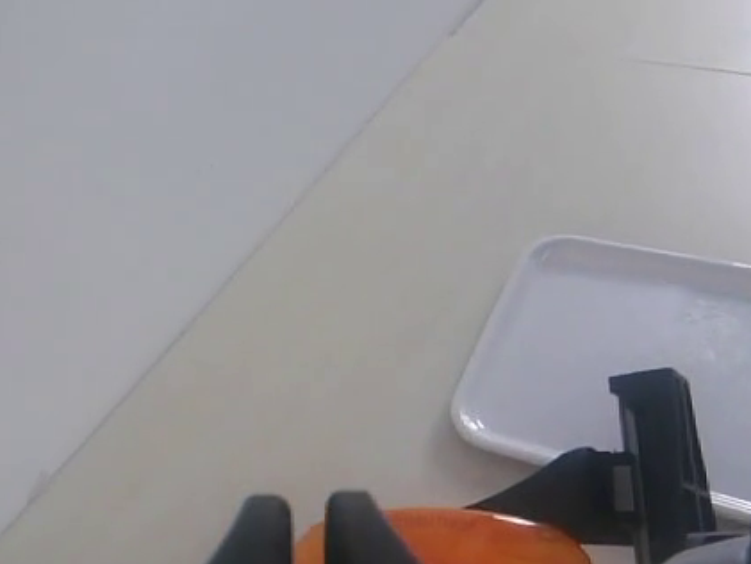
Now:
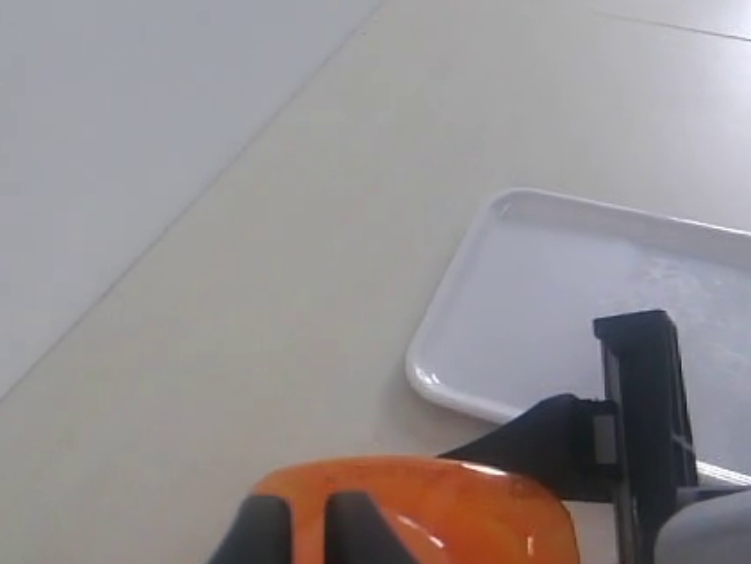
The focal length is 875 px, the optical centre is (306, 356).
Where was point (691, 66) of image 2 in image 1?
[728, 108]
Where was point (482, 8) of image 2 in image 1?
[521, 60]
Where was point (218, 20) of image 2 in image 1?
[266, 93]
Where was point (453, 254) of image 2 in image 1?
[496, 302]
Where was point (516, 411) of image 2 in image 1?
[559, 454]
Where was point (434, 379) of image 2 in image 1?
[479, 424]
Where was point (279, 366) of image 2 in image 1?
[330, 415]
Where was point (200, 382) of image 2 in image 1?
[257, 432]
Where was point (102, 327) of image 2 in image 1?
[165, 382]
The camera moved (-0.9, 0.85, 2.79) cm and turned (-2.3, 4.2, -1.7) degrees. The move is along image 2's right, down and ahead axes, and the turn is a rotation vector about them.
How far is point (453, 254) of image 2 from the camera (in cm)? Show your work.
Match in image 1: (496, 302)
Lens distortion: small
Corrected for the turn = (496, 302) rotated by (2.3, -4.2, 1.7) degrees = (432, 272)
Parallax in x = 432 - 453 = -21 px
Pixels from centre = 432 - 306 = 126 px
Depth = (focal length · move right - pixels from centre · move ahead) / parallax = (875 · (-0.9) - 126 · 2.79) / (-21) = (-787.5 - 351.54) / (-21) = -1139.04 / (-21) = 54.2 cm
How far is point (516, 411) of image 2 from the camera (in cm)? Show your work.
Match in image 1: (559, 454)
Lens distortion: small
Corrected for the turn = (559, 454) rotated by (2.3, -4.2, 1.7) degrees = (488, 423)
Parallax in x = 488 - 516 = -28 px
Pixels from centre = 488 - 306 = 182 px
Depth = (focal length · move right - pixels from centre · move ahead) / parallax = (875 · (-0.9) - 182 · 2.79) / (-28) = (-787.5 - 507.78) / (-28) = -1295.28 / (-28) = 46.3 cm
